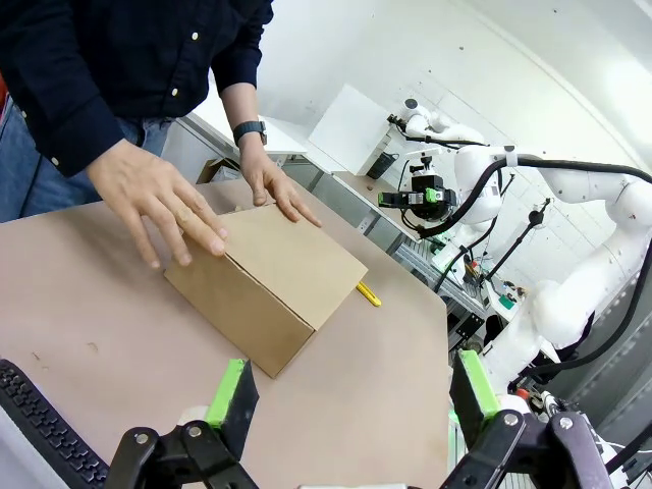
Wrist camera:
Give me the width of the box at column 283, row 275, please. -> 13.7 centimetres
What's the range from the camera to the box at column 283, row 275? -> 40.6 centimetres
